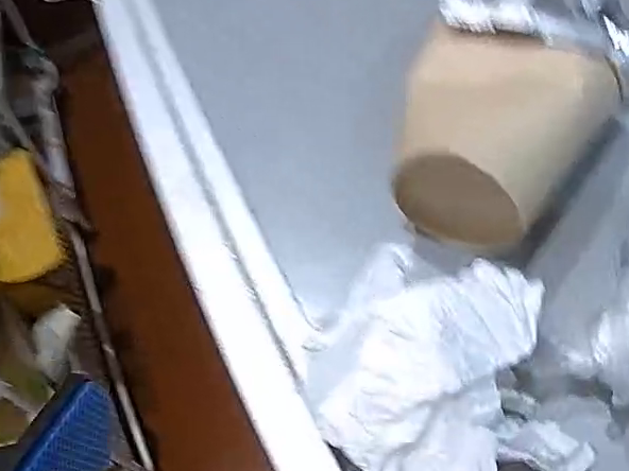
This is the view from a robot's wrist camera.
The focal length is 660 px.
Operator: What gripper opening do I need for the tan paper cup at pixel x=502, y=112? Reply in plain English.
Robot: I'd put it at 6.4 centimetres.
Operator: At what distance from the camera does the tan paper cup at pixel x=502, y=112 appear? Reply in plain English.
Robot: The camera is 22.6 centimetres from the tan paper cup at pixel x=502, y=112.
